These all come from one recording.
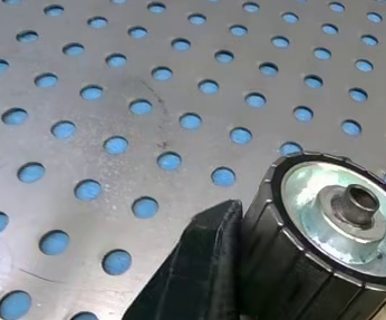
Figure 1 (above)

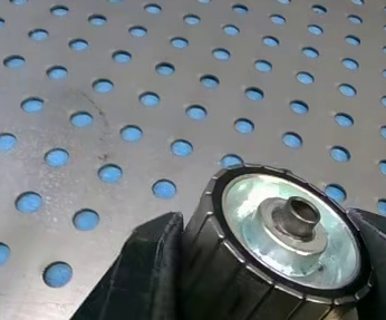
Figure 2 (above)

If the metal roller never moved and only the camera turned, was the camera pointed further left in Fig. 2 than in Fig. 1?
no
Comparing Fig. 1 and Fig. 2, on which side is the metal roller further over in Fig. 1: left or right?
right
